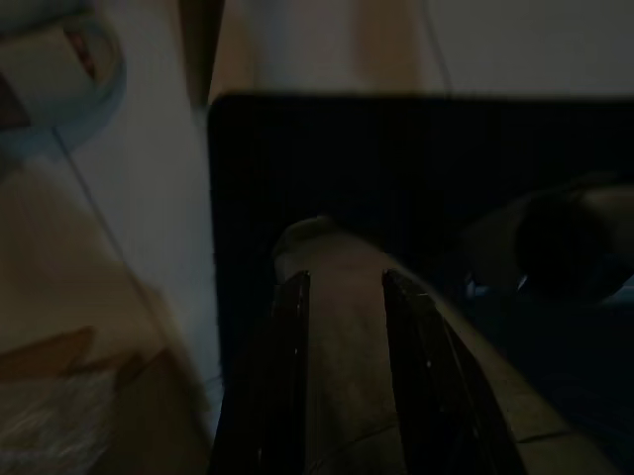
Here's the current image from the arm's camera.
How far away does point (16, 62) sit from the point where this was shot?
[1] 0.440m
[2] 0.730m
[1]
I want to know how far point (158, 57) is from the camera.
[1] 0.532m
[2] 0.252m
[1]
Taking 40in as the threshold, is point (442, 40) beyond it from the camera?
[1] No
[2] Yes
[1]
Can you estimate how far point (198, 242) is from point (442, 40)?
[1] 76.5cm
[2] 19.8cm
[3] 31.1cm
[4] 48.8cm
[4]
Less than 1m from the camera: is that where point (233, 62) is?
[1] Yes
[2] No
[1]
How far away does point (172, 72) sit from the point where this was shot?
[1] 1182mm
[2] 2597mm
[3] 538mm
[3]
